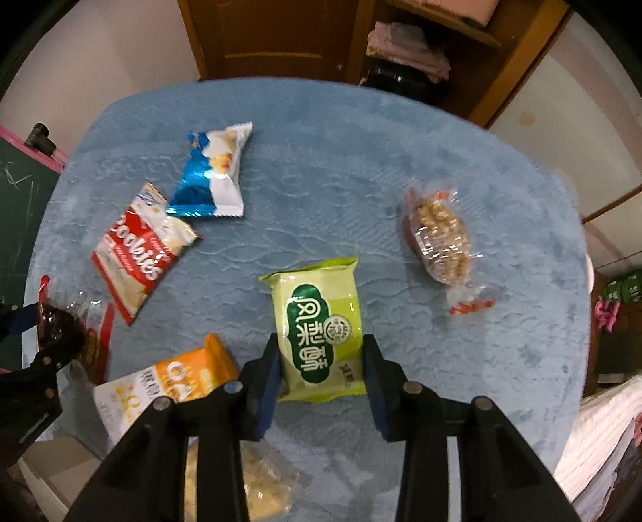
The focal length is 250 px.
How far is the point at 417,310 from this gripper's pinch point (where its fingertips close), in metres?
0.060

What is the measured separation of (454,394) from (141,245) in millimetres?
226

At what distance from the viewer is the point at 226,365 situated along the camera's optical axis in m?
0.121

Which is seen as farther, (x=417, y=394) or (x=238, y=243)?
(x=238, y=243)

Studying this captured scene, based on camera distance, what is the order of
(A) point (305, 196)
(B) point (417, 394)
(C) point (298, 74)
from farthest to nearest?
1. (C) point (298, 74)
2. (A) point (305, 196)
3. (B) point (417, 394)

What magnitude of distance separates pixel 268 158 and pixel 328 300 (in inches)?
4.46

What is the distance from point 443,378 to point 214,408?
13.2cm

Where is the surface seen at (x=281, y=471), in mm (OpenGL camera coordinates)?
(-24, -117, -112)

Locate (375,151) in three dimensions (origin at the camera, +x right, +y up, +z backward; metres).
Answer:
(0.040, 0.093, -0.163)

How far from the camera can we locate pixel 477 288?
0.447 ft

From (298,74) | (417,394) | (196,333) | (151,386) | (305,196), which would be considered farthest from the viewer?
(298,74)

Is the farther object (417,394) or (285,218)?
(285,218)

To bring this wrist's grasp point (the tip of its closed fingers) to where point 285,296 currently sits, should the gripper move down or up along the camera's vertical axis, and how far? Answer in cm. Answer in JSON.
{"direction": "up", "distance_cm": 2.8}

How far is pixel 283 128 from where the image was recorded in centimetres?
16.4

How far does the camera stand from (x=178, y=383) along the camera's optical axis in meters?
0.106

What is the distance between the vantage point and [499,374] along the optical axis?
5.24 inches

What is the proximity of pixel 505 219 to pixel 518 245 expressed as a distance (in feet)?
0.078

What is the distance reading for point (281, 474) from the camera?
0.109m

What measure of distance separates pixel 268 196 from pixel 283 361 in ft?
0.338

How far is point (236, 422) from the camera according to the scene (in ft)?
0.206

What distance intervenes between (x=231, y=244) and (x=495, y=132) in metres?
0.747

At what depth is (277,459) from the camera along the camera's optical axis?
4.63 inches

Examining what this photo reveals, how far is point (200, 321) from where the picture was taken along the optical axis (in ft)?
0.435

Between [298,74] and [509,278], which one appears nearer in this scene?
[509,278]

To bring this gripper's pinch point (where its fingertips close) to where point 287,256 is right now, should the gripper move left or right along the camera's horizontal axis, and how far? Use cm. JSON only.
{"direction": "left", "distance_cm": 2.1}

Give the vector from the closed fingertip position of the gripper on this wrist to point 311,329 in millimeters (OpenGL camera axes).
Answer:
(-5, 14, 24)

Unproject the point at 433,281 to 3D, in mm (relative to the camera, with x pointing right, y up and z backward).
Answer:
(71, -3, -145)
